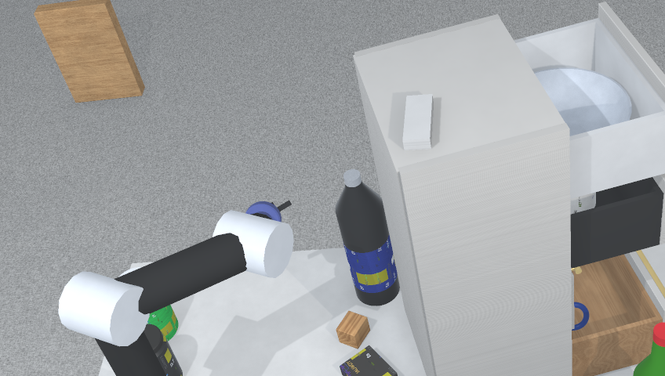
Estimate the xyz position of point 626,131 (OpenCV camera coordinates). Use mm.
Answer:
(389, -75, 1232)

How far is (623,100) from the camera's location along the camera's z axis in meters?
1.343

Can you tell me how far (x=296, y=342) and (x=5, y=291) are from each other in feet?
5.312

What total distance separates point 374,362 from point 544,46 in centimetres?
64.4

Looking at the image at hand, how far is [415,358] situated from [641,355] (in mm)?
396

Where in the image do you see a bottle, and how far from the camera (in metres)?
(367, 241), 1.687 metres

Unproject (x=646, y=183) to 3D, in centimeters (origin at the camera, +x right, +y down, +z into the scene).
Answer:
(46.0, -0.6, 136.1)

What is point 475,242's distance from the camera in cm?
128.8

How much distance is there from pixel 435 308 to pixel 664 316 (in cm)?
42.2

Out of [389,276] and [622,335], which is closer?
[622,335]

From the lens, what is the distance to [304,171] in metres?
3.211

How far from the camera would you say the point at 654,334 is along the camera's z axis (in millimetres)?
1298

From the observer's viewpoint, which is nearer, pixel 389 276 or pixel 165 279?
pixel 165 279

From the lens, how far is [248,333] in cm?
182.1

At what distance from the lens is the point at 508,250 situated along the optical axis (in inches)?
51.65

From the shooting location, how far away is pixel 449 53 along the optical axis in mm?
1343

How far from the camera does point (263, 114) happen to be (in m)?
3.487

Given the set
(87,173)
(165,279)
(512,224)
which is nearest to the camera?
(512,224)
